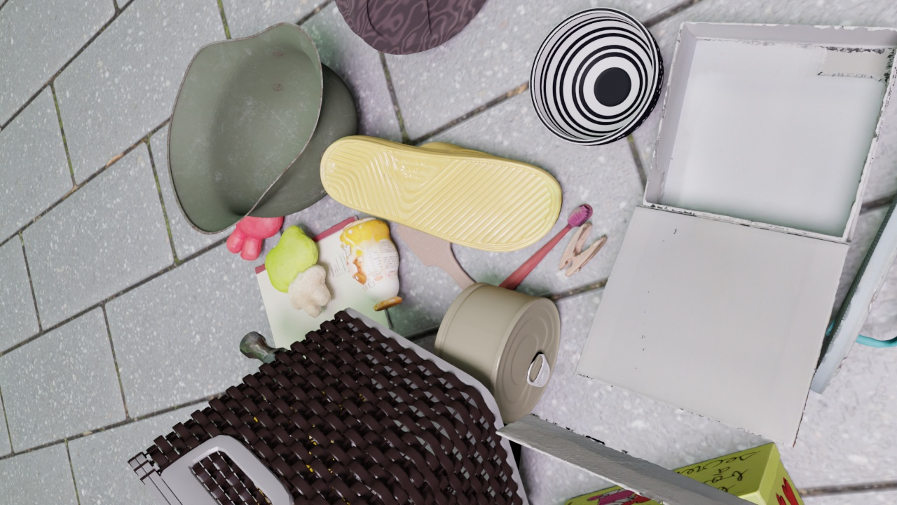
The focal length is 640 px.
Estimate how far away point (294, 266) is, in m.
0.819
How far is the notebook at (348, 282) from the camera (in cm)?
86.3
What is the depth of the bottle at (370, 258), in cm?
77.0
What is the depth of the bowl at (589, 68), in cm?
59.9
